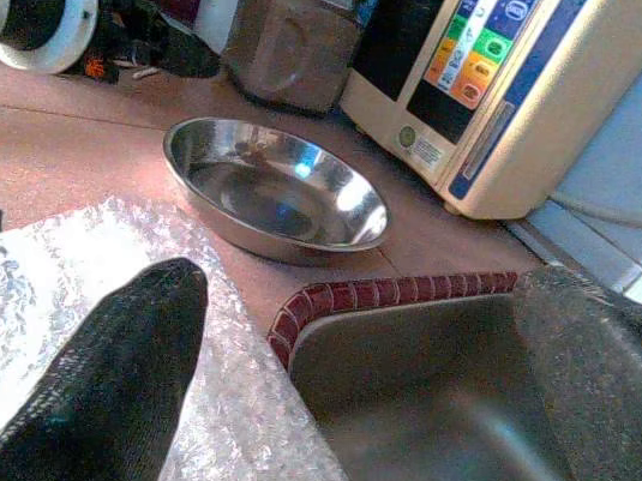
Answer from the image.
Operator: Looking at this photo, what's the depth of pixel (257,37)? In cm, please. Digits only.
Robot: 46.8
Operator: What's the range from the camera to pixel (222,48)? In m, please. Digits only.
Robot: 0.567
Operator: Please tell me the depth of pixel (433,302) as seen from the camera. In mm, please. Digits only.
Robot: 354
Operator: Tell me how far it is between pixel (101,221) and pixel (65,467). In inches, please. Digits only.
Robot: 6.7
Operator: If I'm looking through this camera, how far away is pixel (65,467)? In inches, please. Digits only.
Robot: 2.1
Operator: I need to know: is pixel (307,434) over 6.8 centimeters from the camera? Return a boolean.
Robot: true
